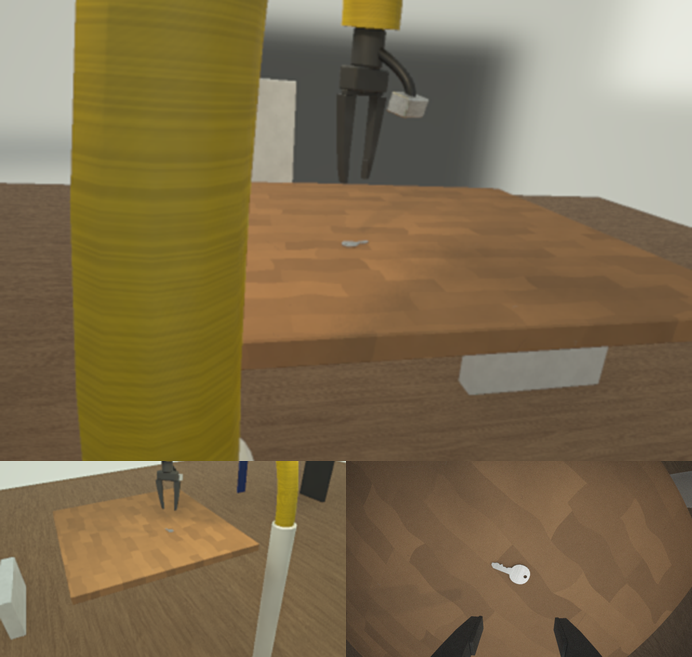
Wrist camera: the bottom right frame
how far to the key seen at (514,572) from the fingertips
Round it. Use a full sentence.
The key seen at (514,572) is located 9 cm from the end effector's fingertips.
